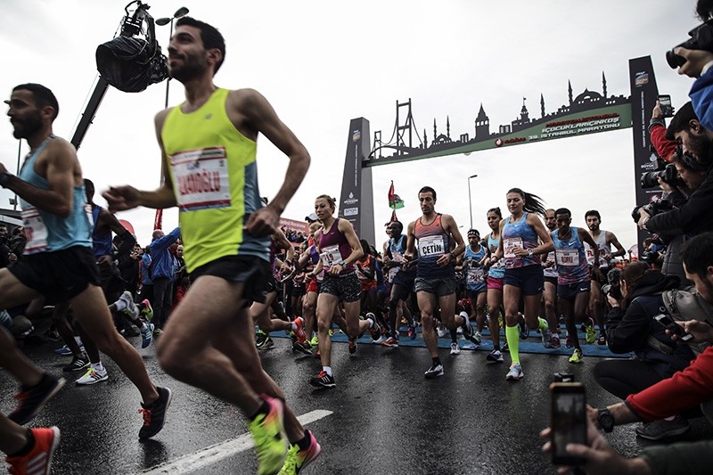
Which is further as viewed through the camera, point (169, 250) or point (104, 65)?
point (169, 250)

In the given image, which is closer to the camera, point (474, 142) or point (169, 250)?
point (169, 250)

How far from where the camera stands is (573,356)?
6422 millimetres

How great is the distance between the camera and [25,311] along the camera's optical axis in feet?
20.6

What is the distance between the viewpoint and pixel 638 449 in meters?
3.03

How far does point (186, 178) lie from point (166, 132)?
31 cm

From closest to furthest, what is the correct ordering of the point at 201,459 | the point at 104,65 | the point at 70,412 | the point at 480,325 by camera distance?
the point at 201,459 < the point at 70,412 < the point at 104,65 < the point at 480,325

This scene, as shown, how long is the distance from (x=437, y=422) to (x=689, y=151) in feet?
8.25

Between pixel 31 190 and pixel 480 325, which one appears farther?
pixel 480 325

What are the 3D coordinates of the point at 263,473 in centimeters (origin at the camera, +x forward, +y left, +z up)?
(197, 37, -94)

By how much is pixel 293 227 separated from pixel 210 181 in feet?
110

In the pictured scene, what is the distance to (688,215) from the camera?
120 inches

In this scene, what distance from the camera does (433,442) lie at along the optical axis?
127 inches

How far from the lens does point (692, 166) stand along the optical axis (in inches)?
127

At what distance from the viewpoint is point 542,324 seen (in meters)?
7.26

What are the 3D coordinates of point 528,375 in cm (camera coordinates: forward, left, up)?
(555, -192, -154)

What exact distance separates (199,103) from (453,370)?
464 centimetres

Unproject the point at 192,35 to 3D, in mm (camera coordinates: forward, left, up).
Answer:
(2529, 831, 1029)

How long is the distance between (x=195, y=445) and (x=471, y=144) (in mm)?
22693

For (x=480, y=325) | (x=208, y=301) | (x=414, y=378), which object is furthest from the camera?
(x=480, y=325)

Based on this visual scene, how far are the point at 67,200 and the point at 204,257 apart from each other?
1.35m

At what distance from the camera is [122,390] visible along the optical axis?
16.6 feet

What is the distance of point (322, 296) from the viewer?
5.89 meters
